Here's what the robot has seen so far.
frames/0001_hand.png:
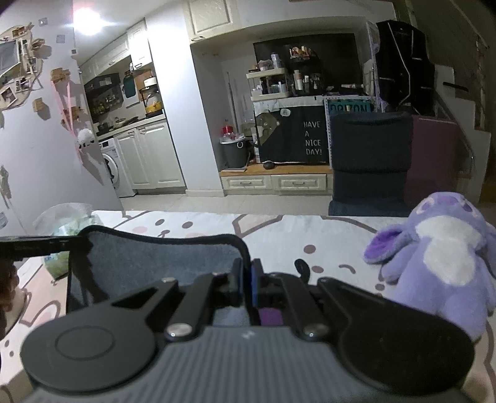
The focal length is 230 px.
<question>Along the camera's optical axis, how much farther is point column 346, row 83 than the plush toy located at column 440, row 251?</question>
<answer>~1525 mm</answer>
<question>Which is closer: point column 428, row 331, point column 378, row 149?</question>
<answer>point column 428, row 331</answer>
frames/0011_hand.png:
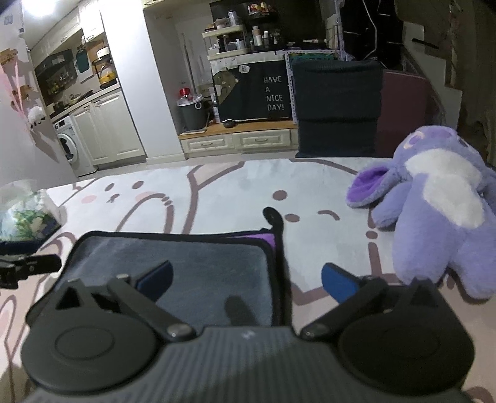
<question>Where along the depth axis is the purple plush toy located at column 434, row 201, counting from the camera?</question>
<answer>~163 mm</answer>
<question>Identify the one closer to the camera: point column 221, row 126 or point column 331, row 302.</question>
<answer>point column 331, row 302</answer>
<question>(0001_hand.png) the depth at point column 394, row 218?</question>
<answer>~373 mm</answer>
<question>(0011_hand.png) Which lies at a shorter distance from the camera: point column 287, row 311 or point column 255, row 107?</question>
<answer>point column 287, row 311</answer>
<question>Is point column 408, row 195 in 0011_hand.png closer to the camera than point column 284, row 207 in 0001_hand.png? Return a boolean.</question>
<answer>true</answer>
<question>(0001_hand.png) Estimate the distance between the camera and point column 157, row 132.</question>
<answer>~2168 mm</answer>
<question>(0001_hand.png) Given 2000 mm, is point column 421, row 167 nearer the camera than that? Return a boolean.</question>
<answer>true</answer>
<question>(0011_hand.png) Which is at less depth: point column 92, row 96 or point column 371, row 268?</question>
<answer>point column 371, row 268</answer>
